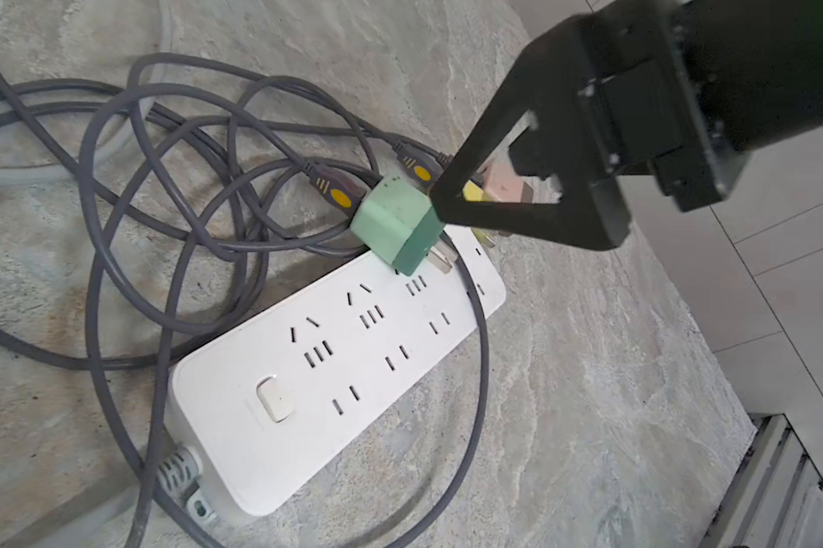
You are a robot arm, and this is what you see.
The direct distance between the green charger at 395,221 and the white power strip at 281,392 works out to 0.109 m.
Measured from the camera, the green charger is 0.285 m away.
The real-world width of the white power strip is close to 0.069 m.
